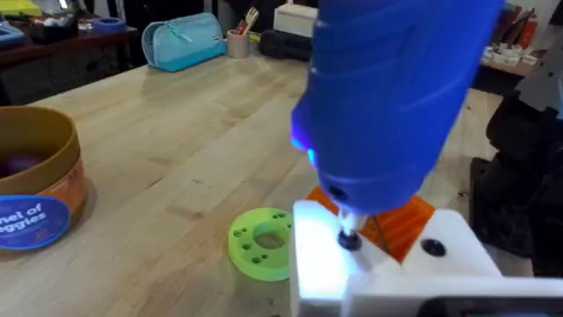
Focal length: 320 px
Depth difference? the blue pouch at (180,41) vs. the spot at (517,235). Reply in plain English. -> Something like 35.1cm.
How far away does the bucket at (40,190) sit from the point where this was shot? Reply in plain English. -> Estimated at 28.8cm.
Depth check: is the spot at (396,44) in front of the spot at (54,224) from the camera's point of view? -> Yes.
